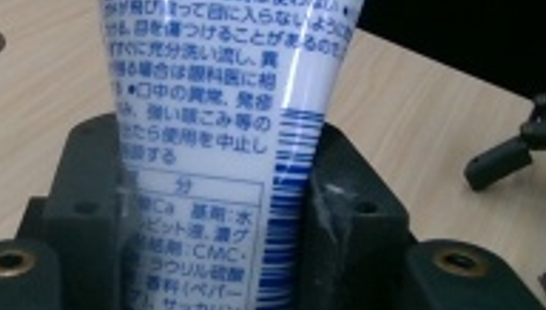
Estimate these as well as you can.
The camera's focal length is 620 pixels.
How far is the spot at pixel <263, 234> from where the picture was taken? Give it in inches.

It's 3.4 in away.

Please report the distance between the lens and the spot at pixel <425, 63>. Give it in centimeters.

55.1 cm from the camera.

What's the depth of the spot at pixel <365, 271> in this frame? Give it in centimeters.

It's 8.2 cm away.

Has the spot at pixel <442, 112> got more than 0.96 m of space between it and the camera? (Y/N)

N.

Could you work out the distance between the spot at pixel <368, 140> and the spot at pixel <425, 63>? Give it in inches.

It comes to 5.2 in.

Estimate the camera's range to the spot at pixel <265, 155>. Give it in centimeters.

Close to 8.5 cm.

